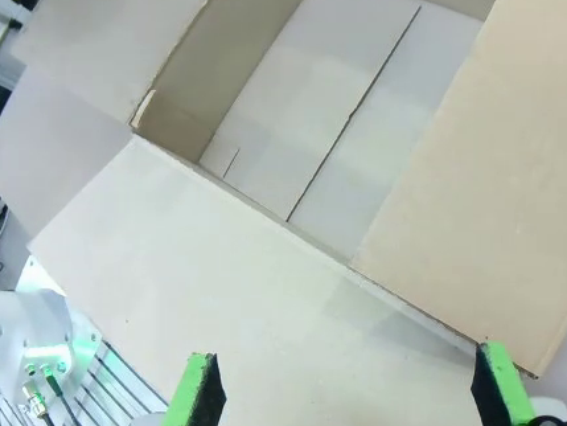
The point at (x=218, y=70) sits 43 cm from the camera.
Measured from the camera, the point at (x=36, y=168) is 59 cm away.
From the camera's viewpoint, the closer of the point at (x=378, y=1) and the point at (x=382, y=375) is the point at (x=382, y=375).
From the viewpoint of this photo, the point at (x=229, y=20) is 40 cm away.
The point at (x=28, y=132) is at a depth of 62 cm.
